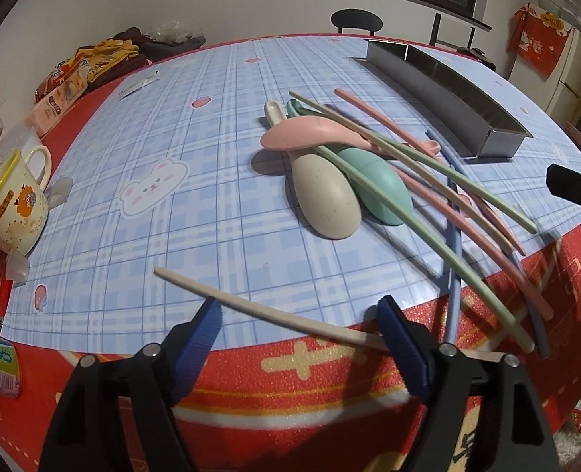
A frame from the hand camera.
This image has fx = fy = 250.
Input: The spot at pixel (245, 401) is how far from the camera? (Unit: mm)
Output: 97
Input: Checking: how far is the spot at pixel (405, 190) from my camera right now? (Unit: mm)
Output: 148
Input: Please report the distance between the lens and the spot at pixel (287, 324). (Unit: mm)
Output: 117
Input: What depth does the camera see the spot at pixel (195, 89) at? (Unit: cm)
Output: 28.0
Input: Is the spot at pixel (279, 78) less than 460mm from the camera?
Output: yes
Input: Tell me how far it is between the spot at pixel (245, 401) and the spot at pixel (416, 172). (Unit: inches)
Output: 7.0
